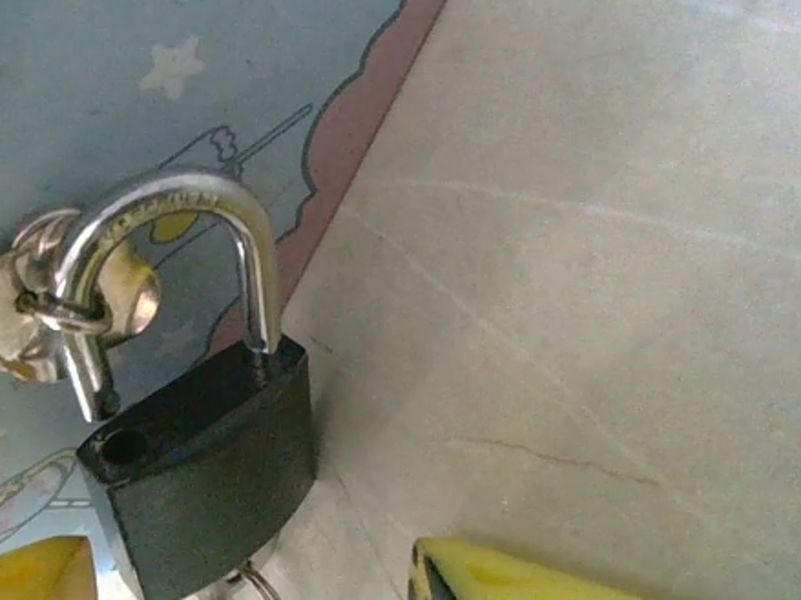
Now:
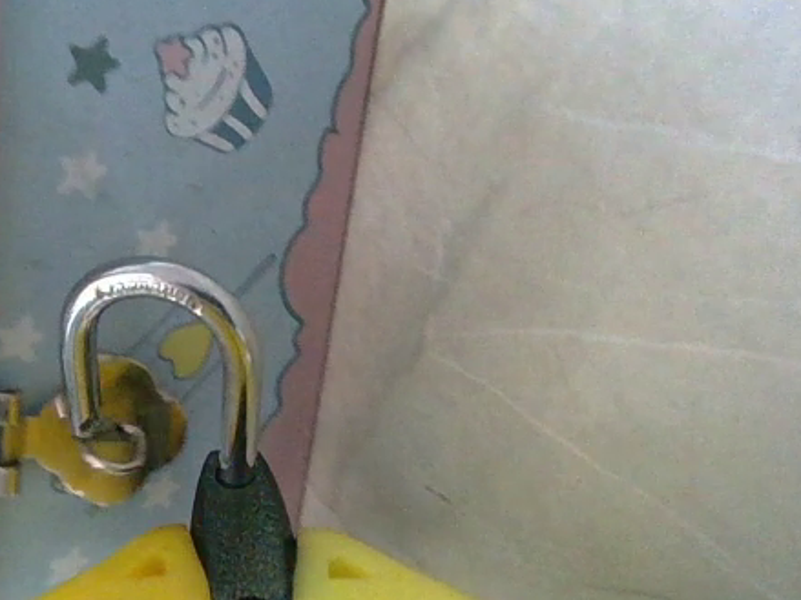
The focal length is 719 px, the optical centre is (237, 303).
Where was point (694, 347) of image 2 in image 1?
[599, 210]
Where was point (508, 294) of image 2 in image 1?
[423, 145]
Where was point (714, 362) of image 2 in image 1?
[616, 226]
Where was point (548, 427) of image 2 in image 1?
[444, 284]
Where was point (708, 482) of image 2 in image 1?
[589, 343]
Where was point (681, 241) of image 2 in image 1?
[606, 99]
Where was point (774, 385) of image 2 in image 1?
[668, 252]
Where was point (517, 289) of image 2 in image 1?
[433, 140]
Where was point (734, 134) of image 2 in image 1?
out of view
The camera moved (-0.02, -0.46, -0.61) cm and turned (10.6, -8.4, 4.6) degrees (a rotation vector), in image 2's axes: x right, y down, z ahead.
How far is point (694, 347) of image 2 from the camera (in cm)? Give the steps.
Same point in image 1: (599, 210)
Lens distortion: small
Corrected for the turn = (599, 210) rotated by (-10.6, 8.4, -4.6) degrees = (734, 306)
Parallax in y = 306 - 347 = -41 px
Pixels from centre = 306 - 303 = 3 px
Depth = (focal length × move down - pixels from centre × move ahead) / parallax = (719 × (-0.46) - 3 × (-0.61)) / (-41) = (-330.74 - (-1.83)) / (-41) = -328.91 / (-41) = 8.0 cm
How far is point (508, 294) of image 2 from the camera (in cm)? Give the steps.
Same point in image 1: (423, 145)
Lens distortion: small
Corrected for the turn = (423, 145) rotated by (-10.6, 8.4, -4.6) degrees = (526, 257)
Parallax in y = 257 - 294 = -37 px
Pixels from centre = 257 - 303 = -46 px
Depth = (focal length × move down - pixels from centre × move ahead) / parallax = (719 × (-0.46) - (-46) × (-0.61)) / (-37) = (-330.74 - 28.06) / (-37) = -358.8 / (-37) = 9.7 cm
